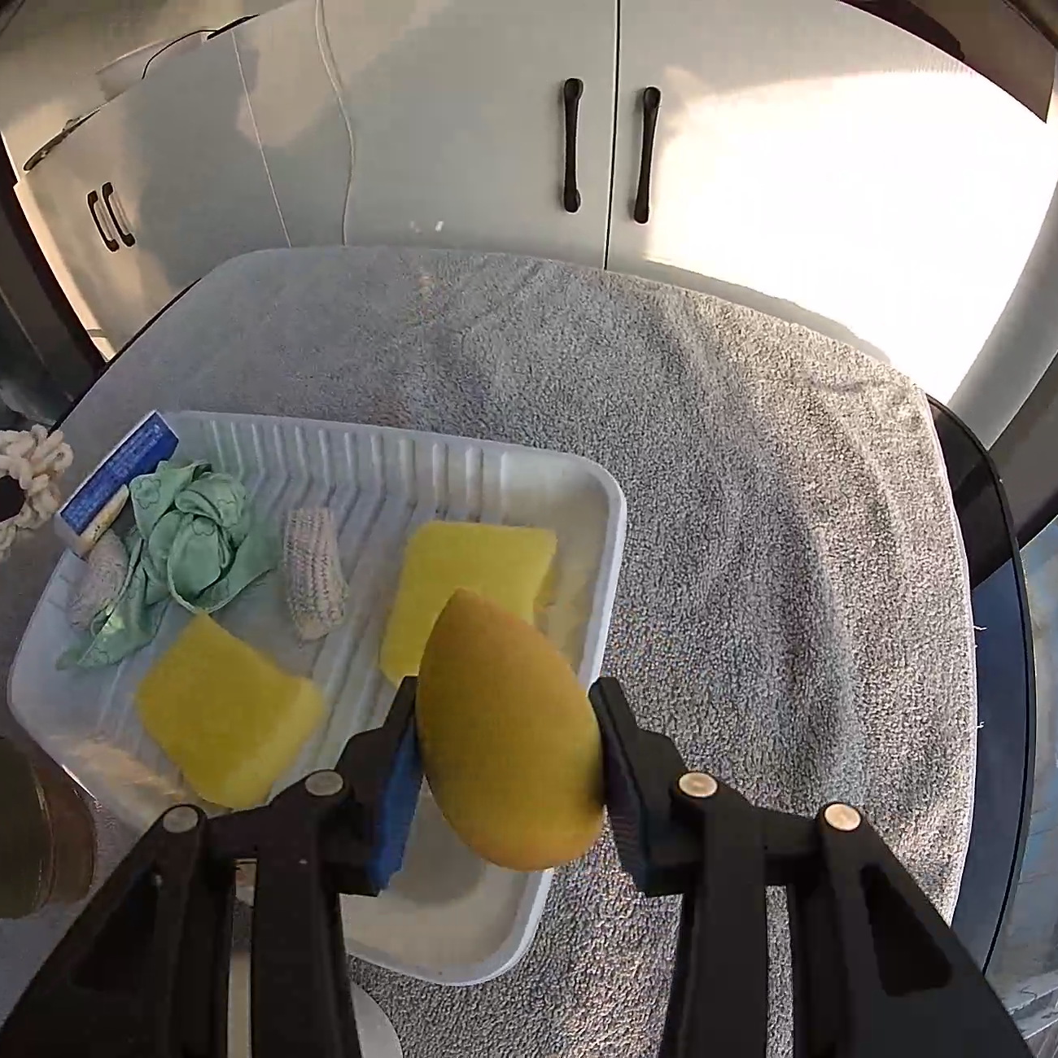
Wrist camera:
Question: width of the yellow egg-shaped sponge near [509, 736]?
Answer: Approximately 3.6 cm.

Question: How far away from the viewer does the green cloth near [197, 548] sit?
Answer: Approximately 18.5 cm.

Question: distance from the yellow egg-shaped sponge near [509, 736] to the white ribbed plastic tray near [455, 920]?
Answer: Approximately 10.7 cm.

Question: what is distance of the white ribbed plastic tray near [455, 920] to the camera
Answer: Approximately 14.2 cm.

